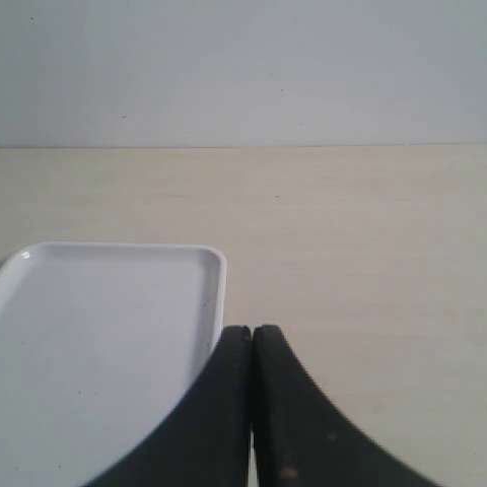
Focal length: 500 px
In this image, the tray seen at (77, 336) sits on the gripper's left.
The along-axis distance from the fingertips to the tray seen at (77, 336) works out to 23 cm.
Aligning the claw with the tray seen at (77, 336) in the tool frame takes 13 cm left and 14 cm down.
